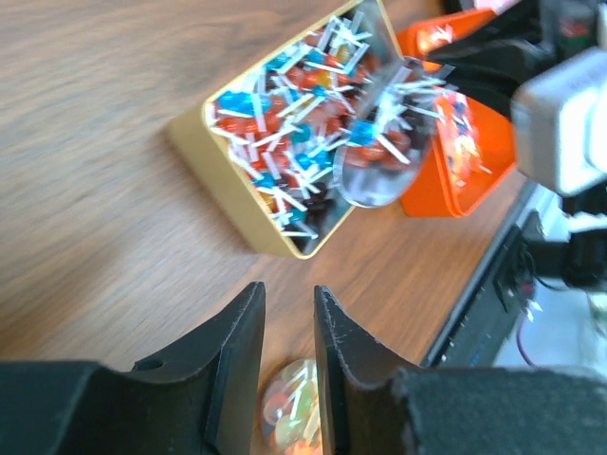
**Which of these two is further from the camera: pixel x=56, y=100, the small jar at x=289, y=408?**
The small jar at x=289, y=408

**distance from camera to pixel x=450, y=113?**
Roughly 44.6 centimeters

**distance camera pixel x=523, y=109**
Roughly 14.2 centimeters

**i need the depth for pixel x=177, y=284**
Roughly 23.6 centimeters

